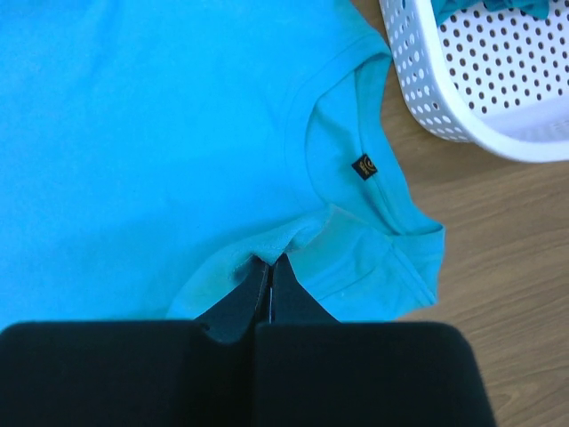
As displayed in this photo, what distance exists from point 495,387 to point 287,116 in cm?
29.7

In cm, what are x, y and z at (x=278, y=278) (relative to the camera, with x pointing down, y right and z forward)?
(2.0, -0.3, 11.1)

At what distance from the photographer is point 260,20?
26.0 centimetres

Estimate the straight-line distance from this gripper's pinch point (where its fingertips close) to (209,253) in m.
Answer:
0.126

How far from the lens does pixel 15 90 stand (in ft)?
0.785

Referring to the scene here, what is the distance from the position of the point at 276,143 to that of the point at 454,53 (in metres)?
0.164

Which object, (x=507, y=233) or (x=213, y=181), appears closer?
(x=213, y=181)

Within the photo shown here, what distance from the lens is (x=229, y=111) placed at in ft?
0.856

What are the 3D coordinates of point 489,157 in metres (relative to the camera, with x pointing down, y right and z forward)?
(-0.049, 0.173, 0.295)

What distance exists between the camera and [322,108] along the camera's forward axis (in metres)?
0.263

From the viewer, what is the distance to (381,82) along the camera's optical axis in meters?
0.274

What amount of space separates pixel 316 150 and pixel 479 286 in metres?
0.184

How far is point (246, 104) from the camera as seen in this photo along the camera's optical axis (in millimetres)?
262

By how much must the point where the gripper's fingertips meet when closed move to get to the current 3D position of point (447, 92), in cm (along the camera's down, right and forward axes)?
(-8.8, 9.6, 4.5)

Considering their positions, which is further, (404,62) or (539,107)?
(539,107)

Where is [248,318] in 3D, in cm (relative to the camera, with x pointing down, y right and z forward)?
(2.4, -0.9, 8.1)

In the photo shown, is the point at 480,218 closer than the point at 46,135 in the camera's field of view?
No

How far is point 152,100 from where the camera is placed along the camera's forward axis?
25.3 centimetres

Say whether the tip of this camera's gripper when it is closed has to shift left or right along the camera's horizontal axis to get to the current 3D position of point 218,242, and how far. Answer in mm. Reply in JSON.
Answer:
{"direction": "left", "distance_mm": 46}

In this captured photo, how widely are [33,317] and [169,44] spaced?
21.9cm

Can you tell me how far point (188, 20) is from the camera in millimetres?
253

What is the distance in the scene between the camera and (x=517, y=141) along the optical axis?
203mm

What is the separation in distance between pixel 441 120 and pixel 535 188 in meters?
0.138

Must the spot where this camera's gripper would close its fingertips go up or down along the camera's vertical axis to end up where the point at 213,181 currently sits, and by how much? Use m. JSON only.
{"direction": "up", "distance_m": 0.045}
